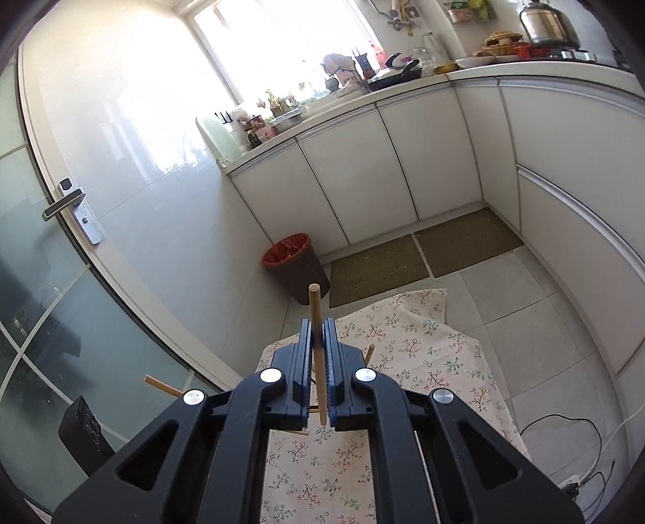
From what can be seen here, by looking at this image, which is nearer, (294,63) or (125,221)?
(125,221)

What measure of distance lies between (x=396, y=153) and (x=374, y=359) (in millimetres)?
913

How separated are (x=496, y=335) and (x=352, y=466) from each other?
0.63 metres

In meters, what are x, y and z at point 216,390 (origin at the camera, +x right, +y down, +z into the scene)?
(-0.281, 0.342, 0.583)

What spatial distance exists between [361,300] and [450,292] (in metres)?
0.40

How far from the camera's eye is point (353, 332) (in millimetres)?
643

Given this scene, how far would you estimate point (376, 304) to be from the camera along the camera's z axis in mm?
673

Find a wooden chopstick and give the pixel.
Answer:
(317, 355)

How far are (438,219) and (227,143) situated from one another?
4.063 feet

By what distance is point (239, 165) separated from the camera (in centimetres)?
111.4

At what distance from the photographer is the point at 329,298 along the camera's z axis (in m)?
1.23

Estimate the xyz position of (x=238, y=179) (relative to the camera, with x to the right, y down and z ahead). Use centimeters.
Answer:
(-40.7, -44.1, 117.3)

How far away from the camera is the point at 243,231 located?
116.0cm

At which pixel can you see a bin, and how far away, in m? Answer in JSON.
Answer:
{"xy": [296, 268], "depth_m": 1.132}

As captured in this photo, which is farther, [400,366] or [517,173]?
[517,173]

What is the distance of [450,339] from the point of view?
494 millimetres

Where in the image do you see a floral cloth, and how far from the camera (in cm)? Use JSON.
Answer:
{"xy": [423, 355], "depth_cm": 50.2}

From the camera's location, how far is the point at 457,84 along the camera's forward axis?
0.74m

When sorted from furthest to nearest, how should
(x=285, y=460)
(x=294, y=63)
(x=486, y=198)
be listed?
(x=294, y=63) > (x=486, y=198) > (x=285, y=460)

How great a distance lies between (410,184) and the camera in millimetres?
1111
